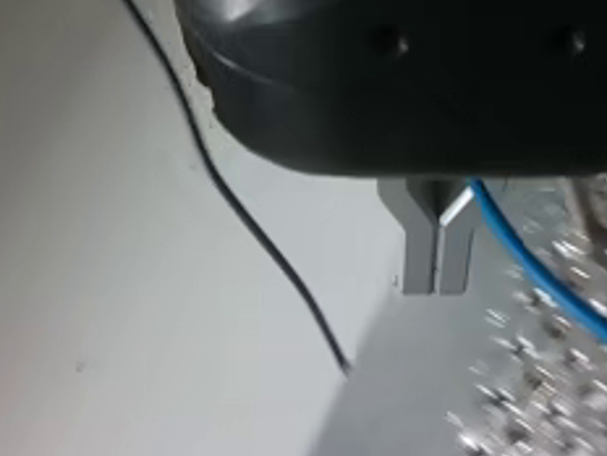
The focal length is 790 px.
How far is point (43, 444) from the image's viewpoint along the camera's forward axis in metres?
1.317

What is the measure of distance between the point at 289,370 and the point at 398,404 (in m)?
0.895

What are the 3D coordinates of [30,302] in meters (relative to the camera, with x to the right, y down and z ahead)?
(-0.500, 0.138, 1.518)

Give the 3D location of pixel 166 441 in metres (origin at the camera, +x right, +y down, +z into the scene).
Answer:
(-0.202, 0.317, 1.201)

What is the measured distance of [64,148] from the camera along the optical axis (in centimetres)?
174.2

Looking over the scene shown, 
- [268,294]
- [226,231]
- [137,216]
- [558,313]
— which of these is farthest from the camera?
[137,216]

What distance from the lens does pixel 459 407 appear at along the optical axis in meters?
0.273

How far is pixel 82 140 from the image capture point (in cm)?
172.8

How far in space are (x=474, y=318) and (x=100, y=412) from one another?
110.5 centimetres

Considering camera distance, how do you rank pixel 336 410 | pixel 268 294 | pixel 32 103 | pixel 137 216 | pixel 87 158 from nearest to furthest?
pixel 336 410 < pixel 268 294 < pixel 137 216 < pixel 87 158 < pixel 32 103

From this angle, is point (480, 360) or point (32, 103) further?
point (32, 103)

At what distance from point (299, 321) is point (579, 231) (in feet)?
3.089

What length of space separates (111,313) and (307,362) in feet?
1.369

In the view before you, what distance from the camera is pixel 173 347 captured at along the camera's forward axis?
50.96 inches

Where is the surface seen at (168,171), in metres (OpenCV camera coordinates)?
(-0.254, -0.107, 1.539)

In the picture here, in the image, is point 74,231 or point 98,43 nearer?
point 74,231

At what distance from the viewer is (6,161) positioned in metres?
1.816

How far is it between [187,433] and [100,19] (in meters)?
1.159

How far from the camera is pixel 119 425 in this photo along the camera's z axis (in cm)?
126.2

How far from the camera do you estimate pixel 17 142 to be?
72.20 inches

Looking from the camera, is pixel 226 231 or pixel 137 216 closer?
pixel 226 231

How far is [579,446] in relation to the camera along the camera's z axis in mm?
247

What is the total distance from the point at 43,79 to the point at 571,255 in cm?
182.6
